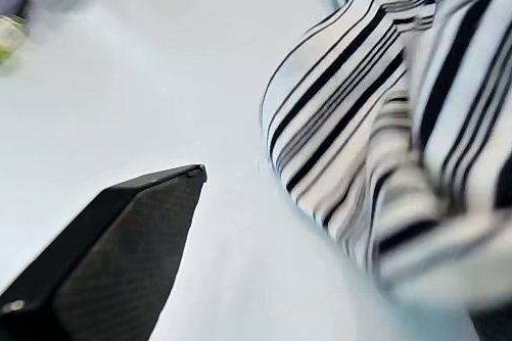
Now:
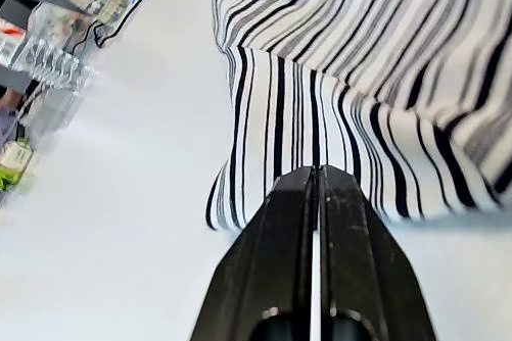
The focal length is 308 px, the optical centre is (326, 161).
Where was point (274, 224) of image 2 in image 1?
on the gripper
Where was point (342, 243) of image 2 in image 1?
on the gripper
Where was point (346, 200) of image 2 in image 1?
on the gripper
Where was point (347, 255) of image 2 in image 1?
on the gripper
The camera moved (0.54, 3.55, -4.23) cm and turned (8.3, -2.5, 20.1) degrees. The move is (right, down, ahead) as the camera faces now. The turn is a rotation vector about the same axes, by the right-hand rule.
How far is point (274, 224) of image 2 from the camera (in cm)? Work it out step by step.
In image 1: it moves with the camera, so can't triangulate
Depth by eye ≈ 6.8 cm
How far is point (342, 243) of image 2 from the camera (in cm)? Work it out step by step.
In image 1: it moves with the camera, so can't triangulate
Depth by eye ≈ 6.3 cm
